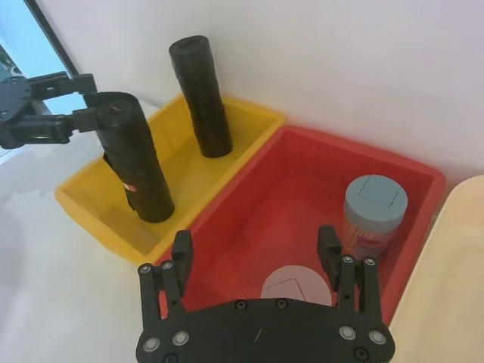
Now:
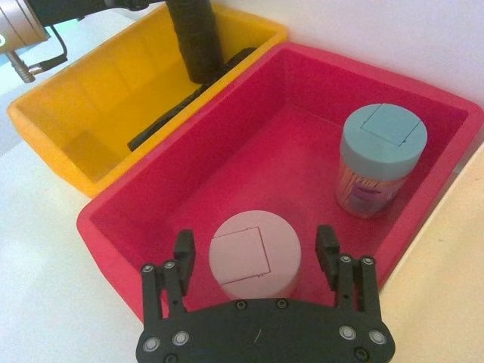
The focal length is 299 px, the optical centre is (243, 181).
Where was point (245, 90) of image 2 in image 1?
[260, 166]
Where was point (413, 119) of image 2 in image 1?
[395, 186]
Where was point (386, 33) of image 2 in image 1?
[364, 119]
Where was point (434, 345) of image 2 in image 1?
out of view
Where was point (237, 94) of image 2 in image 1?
[254, 170]
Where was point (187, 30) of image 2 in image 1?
[204, 119]
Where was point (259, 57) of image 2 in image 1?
[268, 139]
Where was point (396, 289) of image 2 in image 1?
[403, 319]
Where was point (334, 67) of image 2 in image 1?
[328, 145]
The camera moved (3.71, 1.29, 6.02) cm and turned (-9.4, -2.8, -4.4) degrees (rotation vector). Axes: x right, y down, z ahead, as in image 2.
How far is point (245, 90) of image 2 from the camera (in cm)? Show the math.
Match in image 1: (260, 166)
Lens distortion: small
Without the rotation = (260, 166) rotated by (9.4, 2.8, 4.4) degrees = (278, 118)
Disparity in x = 278 − 245 = 33 px
Pixels from centre = 278 − 243 = 35 px
Depth = (focal length × move right − pixels from centre × move ahead) ÷ disparity = (299 × 3.71 − 35 × 6.02) ÷ 33 = (1109.29 − 210.7) ÷ 33 = 898.59 ÷ 33 = 27.2 cm
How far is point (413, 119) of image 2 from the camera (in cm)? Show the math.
Match in image 1: (395, 186)
Lens distortion: small
Without the rotation = (395, 186) rotated by (9.4, 2.8, 4.4) degrees = (416, 149)
Disparity in y = 149 − 119 = 30 px
Pixels from centre = 149 − 181 = -32 px
Depth = (focal length × move down − pixels from centre × move ahead) ÷ disparity = (299 × 1.29 − (-32) × 6.02) ÷ 30 = (385.71 − (-192.64)) ÷ 30 = 578.35 ÷ 30 = 19.3 cm
